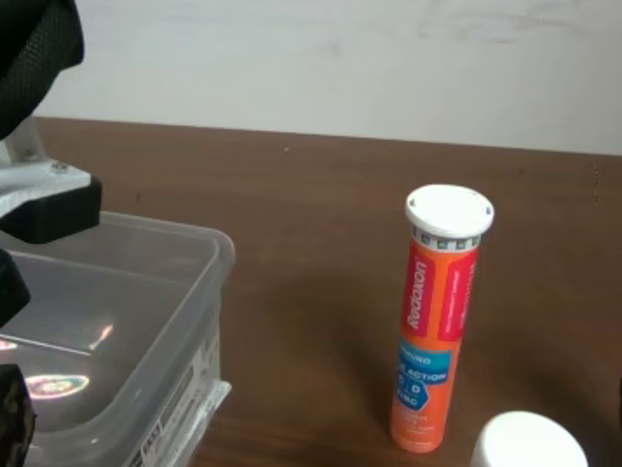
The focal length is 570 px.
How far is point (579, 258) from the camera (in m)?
0.423
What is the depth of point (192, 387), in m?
0.271
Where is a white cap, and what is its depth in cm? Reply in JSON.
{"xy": [527, 460], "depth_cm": 15.1}
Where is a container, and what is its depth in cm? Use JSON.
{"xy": [450, 213], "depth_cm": 22.0}
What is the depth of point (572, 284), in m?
0.396
